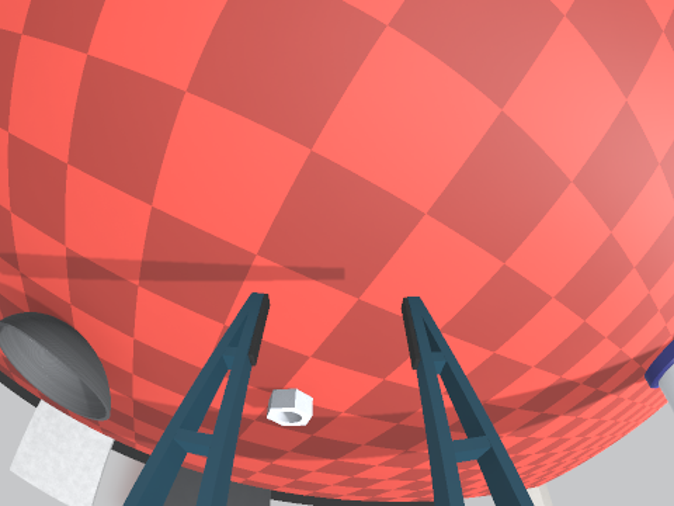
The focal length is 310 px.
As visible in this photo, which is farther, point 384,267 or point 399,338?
point 399,338

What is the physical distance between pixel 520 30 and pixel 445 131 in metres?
0.05

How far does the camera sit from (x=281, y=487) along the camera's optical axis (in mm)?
326

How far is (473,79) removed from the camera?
0.09 m

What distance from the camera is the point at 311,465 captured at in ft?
0.88

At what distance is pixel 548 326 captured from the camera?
0.15 m

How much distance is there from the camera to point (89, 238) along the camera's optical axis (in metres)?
0.12

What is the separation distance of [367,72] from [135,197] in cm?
9.8

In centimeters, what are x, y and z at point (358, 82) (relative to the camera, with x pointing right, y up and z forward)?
(0.7, 5.3, 8.8)

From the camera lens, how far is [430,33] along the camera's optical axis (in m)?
0.08

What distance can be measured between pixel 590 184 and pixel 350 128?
0.11 meters

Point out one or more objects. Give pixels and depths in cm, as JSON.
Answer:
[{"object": "nut", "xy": [289, 404], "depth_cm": 16.9}, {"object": "bowl", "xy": [52, 370], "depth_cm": 16.3}]

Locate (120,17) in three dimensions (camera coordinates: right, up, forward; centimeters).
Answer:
(-7.5, 8.1, 6.8)

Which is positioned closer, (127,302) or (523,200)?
(523,200)

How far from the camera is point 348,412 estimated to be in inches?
7.73

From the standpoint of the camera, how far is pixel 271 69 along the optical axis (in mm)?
85

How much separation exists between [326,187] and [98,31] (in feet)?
0.35
